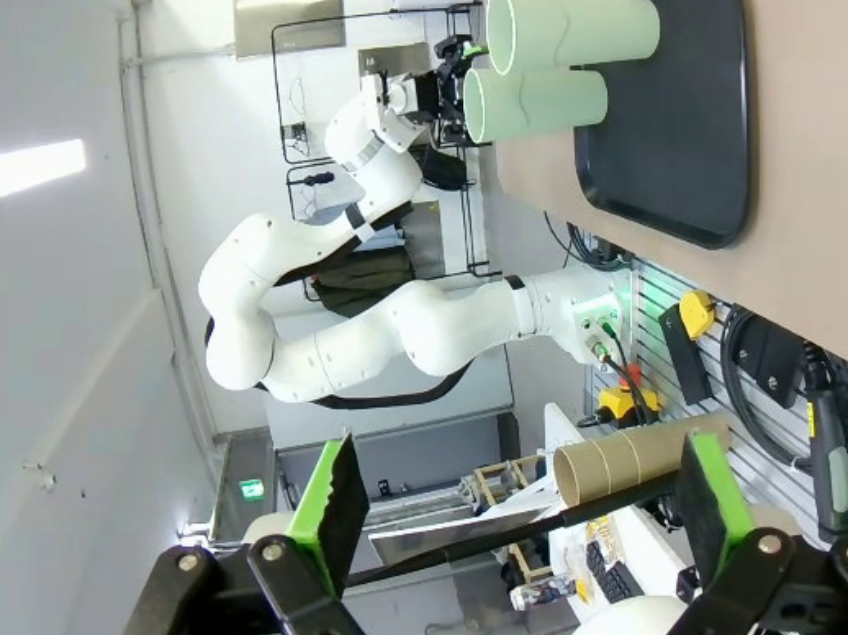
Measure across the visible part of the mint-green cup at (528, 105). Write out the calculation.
Real size ≈ 17.0 cm
Edges: (464, 105), (606, 105)
Size in pixels = 606 − 464 = 142 px
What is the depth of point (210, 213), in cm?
403.4
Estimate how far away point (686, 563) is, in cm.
85.9
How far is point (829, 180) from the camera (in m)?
0.38
